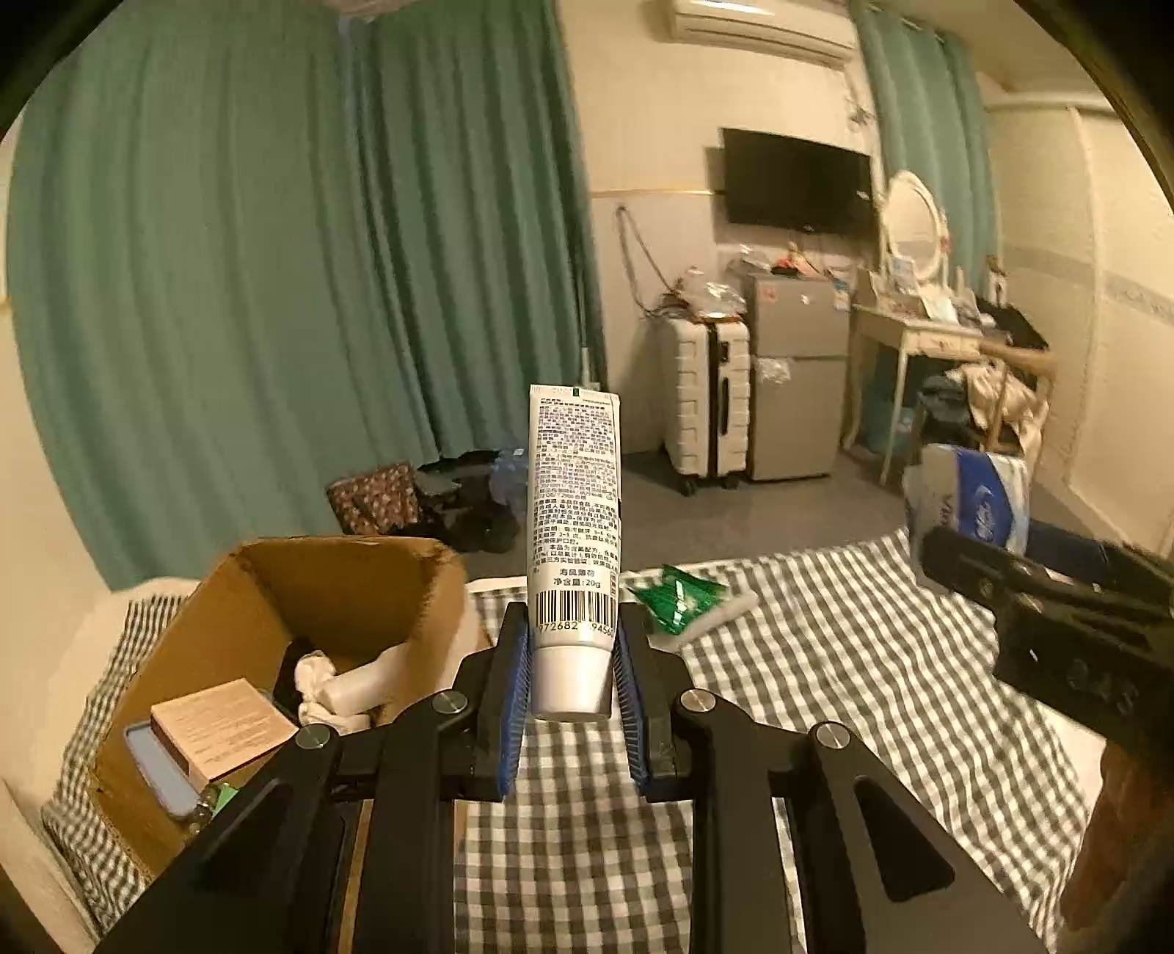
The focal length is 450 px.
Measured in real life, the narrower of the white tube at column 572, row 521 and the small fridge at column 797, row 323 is the white tube.
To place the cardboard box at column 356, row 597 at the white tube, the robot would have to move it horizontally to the right in the image.
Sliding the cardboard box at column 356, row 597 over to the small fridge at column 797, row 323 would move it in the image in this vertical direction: up.
